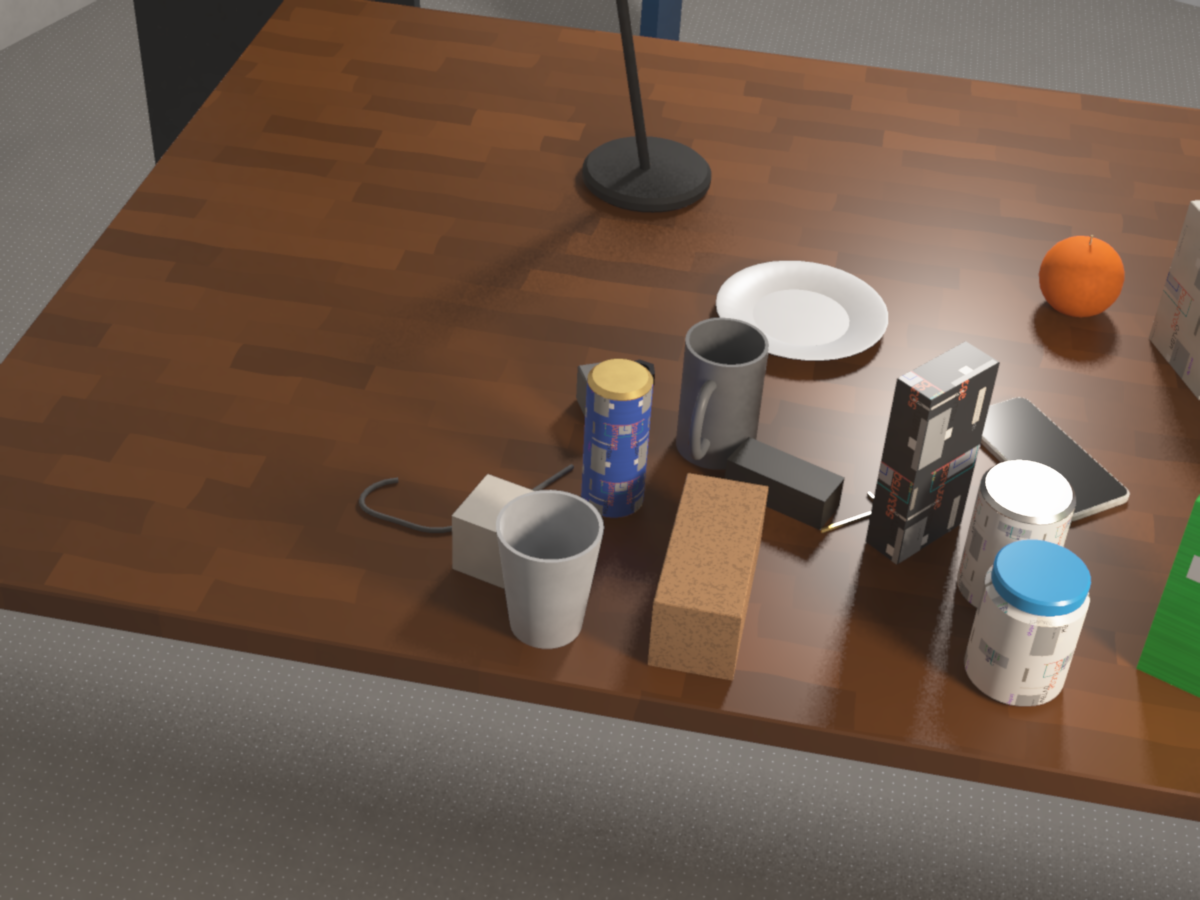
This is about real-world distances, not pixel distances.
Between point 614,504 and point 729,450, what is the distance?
0.12 meters

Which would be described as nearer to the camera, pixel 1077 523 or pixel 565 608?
pixel 565 608

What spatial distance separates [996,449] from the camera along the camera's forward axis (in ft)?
5.06

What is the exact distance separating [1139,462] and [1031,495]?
10.26 inches

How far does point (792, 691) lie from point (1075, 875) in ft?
3.84

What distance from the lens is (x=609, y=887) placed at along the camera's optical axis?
2.26 meters

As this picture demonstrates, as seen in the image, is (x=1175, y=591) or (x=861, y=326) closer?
(x=1175, y=591)

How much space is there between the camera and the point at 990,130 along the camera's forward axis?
6.582 ft

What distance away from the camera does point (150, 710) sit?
2.46 metres

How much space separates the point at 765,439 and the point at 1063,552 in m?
0.34

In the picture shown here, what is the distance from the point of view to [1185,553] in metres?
1.27

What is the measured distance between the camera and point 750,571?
131.7 centimetres

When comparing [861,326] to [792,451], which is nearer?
[792,451]

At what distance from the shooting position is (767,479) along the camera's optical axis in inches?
57.53

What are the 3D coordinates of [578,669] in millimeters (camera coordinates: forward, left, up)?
(1324, 16, -168)

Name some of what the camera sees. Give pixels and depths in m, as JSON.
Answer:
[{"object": "box", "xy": [930, 450], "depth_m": 1.362}, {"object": "cup", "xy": [544, 584], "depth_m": 1.283}]

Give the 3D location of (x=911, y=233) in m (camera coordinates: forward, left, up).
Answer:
(1.826, -0.328, 0.228)

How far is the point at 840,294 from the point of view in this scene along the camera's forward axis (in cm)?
171.8
